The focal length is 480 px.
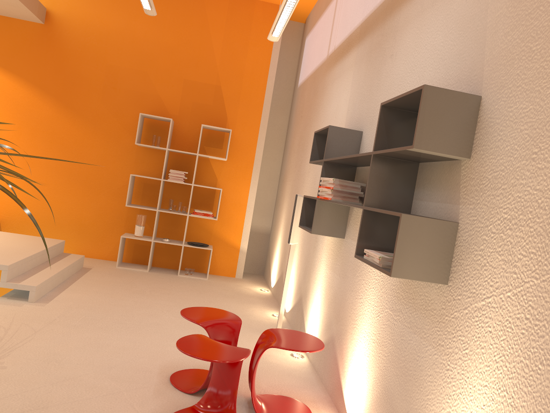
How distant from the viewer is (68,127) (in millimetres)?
6307

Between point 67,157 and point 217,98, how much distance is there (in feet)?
7.03

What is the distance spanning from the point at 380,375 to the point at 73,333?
2.36m

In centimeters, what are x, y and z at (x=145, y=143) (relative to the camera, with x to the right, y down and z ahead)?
(-175, -85, 646)

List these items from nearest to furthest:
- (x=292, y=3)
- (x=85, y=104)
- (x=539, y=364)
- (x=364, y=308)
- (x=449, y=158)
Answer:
(x=539, y=364) < (x=449, y=158) < (x=364, y=308) < (x=292, y=3) < (x=85, y=104)

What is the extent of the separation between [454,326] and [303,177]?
3542 millimetres

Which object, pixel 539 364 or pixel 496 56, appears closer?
pixel 539 364

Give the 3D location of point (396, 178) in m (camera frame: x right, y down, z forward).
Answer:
(0.61, -0.14, 2.42)

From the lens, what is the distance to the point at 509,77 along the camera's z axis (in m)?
1.78

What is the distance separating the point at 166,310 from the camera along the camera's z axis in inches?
182

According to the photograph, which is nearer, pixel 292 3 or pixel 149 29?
pixel 292 3

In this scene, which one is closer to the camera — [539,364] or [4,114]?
[539,364]

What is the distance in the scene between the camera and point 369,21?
12.2ft

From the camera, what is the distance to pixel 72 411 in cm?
251

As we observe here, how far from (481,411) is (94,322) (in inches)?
126

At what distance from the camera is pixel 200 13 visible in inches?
254

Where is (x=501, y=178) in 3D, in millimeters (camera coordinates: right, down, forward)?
(824, -103, 1733)

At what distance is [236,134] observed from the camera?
6619mm

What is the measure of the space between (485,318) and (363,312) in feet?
4.02

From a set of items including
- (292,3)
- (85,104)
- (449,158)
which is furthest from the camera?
(85,104)

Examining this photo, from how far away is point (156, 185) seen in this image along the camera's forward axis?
6.51 meters

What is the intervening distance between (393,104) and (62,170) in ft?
17.3

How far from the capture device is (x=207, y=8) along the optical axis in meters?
6.46
